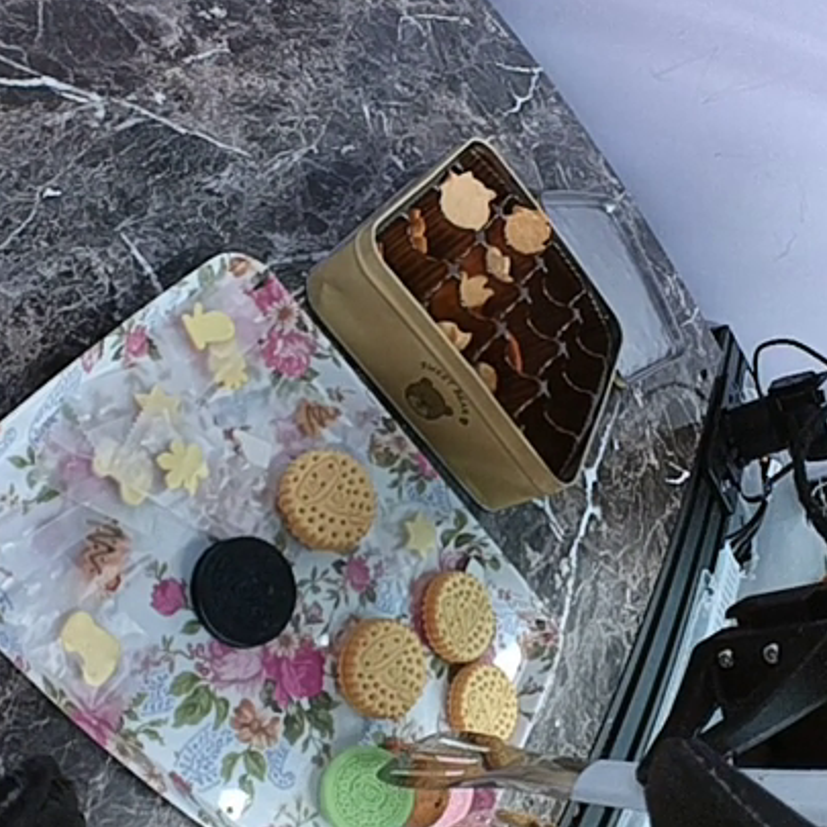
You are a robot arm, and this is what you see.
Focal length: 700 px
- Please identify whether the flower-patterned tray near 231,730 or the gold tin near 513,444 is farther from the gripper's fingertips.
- The gold tin.
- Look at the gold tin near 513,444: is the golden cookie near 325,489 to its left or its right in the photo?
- Left.
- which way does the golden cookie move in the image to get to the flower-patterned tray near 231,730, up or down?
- Down.
